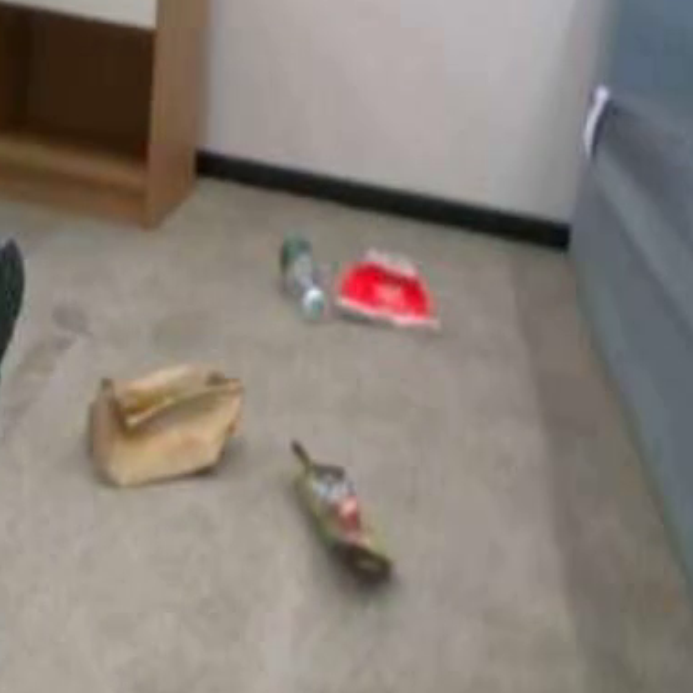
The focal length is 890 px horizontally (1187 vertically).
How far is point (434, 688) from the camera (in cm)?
74.2
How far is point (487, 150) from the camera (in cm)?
192.1
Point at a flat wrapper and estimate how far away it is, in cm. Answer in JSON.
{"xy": [339, 509], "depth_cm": 92.7}
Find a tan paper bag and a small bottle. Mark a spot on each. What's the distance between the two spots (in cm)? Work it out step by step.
Tan paper bag: pixel (169, 421), depth ≈ 96.6 cm
Small bottle: pixel (300, 277), depth ≈ 142.5 cm
Offset across the image ≈ 18.1 cm
Depth offset = 142.5 - 96.6 = 45.9 cm
Total distance = √(offset across the image² + depth offset²) = √(18.1² + 45.9²) = 49.3 cm
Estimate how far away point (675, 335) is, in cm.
100.0
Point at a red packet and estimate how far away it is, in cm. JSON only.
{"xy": [386, 289], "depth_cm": 143.0}
